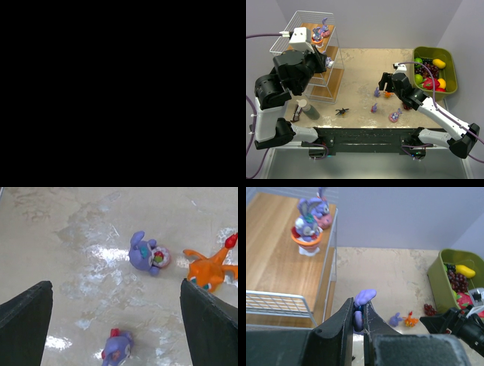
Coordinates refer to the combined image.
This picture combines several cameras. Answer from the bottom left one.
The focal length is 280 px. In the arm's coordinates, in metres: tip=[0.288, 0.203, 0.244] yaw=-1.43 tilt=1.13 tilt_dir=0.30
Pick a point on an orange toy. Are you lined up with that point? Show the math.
Orange toy: pixel (210, 269)
Spot straight below the gripper: (172, 304)
Error right in the image ~ 0.050 m
Error up in the image ~ 0.033 m
Image right, in the arm's axes = (cos(yaw), sin(yaw)) = (cos(-1.43), sin(-1.43)) = (0.140, -0.990)
Image up, in the arm's axes = (-sin(yaw), cos(yaw)) = (0.990, 0.140)
Move = error right * image right + error up * image up = 0.050 * (0.140, -0.990) + 0.033 * (0.990, 0.140) = (0.040, -0.045) m
Goal = tip + move = (0.288, 0.203) + (0.040, -0.045) = (0.328, 0.158) m
Length of the move = sqrt(0.040**2 + (-0.045)**2) = 0.060 m
Lined up (within 0.02 m)? 0.060 >= 0.02, so no
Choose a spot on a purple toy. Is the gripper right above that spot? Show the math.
Purple toy: pixel (117, 348)
Spot straight below the gripper: (172, 304)
Error right in the image ~ -0.048 m
Error up in the image ~ -0.048 m
Image right, in the arm's axes = (cos(yaw), sin(yaw)) = (cos(-1.43), sin(-1.43)) = (0.140, -0.990)
Image up, in the arm's axes = (-sin(yaw), cos(yaw)) = (0.990, 0.140)
Move = error right * image right + error up * image up = -0.048 * (0.140, -0.990) + (-0.048) * (0.990, 0.140) = (-0.054, 0.041) m
Goal = tip + move = (0.288, 0.203) + (-0.054, 0.041) = (0.234, 0.244) m
Length of the move = sqrt((-0.054)**2 + 0.041**2) = 0.068 m
Lined up (within 0.02 m)? 0.068 >= 0.02, so no
